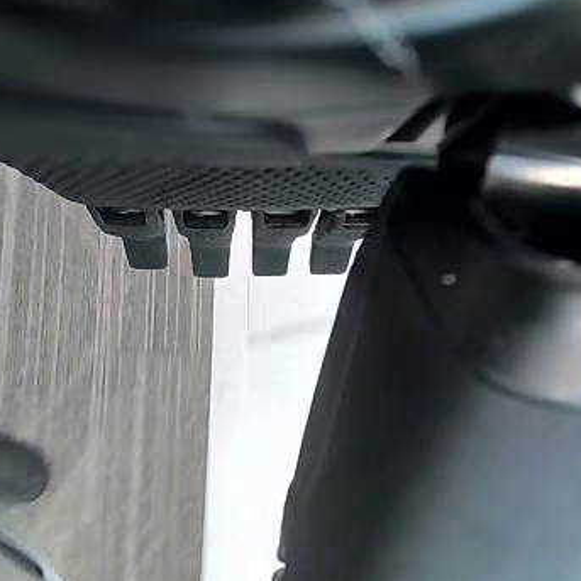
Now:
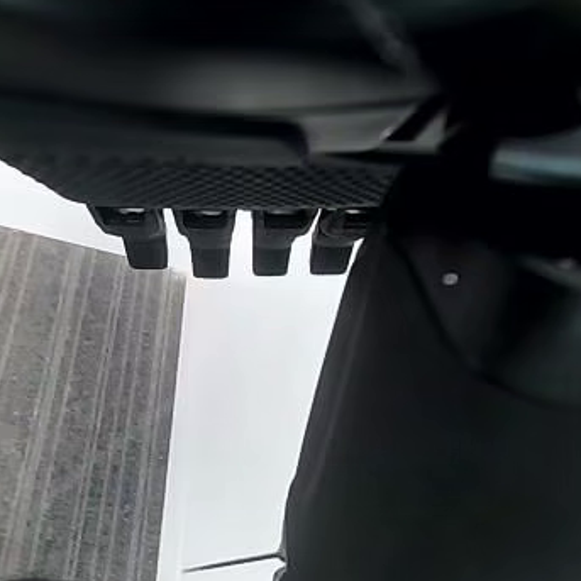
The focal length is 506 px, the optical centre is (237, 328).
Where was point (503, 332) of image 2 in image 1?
on the gripper
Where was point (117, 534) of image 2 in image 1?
[180, 314]
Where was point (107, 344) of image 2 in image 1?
hidden
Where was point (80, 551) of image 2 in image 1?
[154, 326]
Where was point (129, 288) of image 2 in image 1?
hidden
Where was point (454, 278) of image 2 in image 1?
on the gripper
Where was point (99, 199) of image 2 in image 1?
on the gripper
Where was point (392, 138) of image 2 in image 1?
on the gripper
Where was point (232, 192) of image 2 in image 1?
on the gripper
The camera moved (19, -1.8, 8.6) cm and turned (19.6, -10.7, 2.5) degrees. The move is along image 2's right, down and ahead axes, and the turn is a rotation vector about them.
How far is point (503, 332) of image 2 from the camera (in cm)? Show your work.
In image 1: it moves with the camera, so can't triangulate
Estimated depth ≈ 4.8 cm
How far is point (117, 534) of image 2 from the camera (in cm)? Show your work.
In image 1: (180, 314)
Lens distortion: small
With the camera's turn undone = (180, 314) rotated by (-19.6, 10.7, -2.5) degrees = (279, 493)
Parallax in x = 279 − 117 = 162 px
Pixels from centre = 279 − 237 = 42 px
Depth = (focal length × move right − pixels from centre × move ahead) / parallax = (506 × 19 − 42 × 8.6) / 162 = (9614 − 361.2) / 162 = 9252.8 / 162 = 57.1 cm
